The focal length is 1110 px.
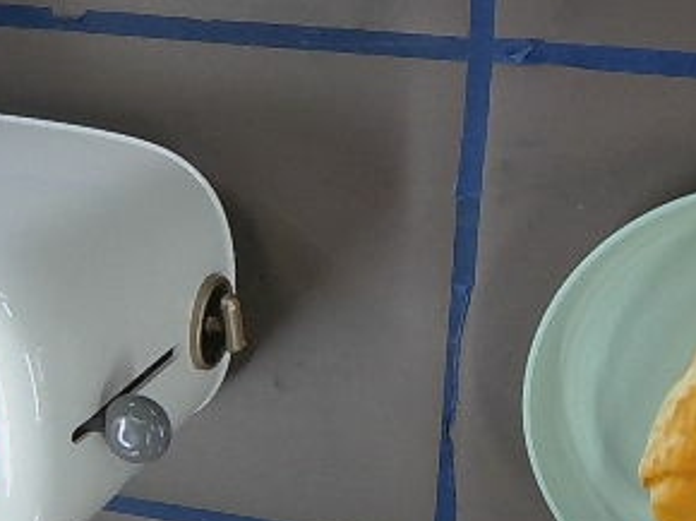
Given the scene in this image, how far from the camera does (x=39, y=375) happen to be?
35.9 centimetres

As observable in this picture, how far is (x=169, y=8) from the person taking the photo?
0.475m

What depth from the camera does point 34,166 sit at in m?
0.436

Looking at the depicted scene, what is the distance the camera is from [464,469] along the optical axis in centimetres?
50.9

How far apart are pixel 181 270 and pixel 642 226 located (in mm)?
182

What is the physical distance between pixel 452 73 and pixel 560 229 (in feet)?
0.259

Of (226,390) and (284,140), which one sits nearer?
(284,140)

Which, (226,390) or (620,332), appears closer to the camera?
(620,332)

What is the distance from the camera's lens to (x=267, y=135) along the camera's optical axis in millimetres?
481

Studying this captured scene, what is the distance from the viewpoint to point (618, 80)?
0.433 meters

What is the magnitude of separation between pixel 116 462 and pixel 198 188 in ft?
0.411

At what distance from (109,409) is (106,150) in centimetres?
12.8

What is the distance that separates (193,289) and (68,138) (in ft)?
0.289

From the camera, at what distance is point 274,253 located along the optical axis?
49.9 centimetres

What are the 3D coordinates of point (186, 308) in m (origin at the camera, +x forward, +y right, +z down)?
(0.446, -0.064, 0.019)

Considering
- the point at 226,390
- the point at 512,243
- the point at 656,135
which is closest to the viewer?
the point at 656,135

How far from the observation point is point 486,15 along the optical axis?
43.9 cm

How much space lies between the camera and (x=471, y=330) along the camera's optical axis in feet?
1.592

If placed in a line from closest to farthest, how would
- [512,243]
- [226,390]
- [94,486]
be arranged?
[94,486] < [512,243] < [226,390]

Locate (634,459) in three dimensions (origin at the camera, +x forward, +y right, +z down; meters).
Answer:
(0.478, 0.124, 0.086)

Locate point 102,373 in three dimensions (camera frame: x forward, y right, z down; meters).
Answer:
(0.386, -0.084, 0.038)

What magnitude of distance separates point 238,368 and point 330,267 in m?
0.070

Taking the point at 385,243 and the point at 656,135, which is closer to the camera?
the point at 656,135
